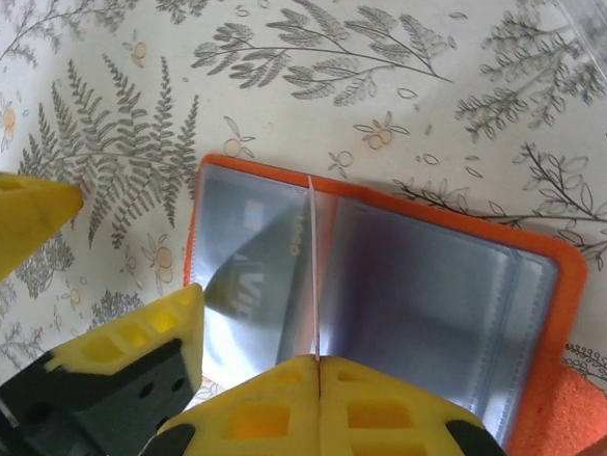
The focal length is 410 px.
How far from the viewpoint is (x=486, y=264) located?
114 millimetres

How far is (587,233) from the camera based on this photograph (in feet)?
0.369

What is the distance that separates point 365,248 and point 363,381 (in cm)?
6.3

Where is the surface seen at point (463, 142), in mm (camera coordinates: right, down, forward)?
(51, -27, 127)

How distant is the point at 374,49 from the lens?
0.453ft

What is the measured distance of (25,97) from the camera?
247 mm

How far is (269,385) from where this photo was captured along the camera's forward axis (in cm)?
7.7

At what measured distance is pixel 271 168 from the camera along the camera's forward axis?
6.27 inches

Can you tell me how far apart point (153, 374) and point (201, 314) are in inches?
1.45

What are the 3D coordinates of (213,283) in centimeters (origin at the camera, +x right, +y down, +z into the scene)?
(-3.9, 2.4, 17.6)

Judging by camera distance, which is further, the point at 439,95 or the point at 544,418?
the point at 439,95

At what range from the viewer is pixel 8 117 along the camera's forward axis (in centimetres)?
25.8

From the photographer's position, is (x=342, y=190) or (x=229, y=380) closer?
(x=342, y=190)

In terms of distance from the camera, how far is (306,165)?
15.5 cm

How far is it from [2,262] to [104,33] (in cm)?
12.5

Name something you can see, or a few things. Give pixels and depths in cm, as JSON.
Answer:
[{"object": "card holder", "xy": [436, 286], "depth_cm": 12.3}]

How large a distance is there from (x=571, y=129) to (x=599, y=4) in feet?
0.109

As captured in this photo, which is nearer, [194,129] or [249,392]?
[249,392]
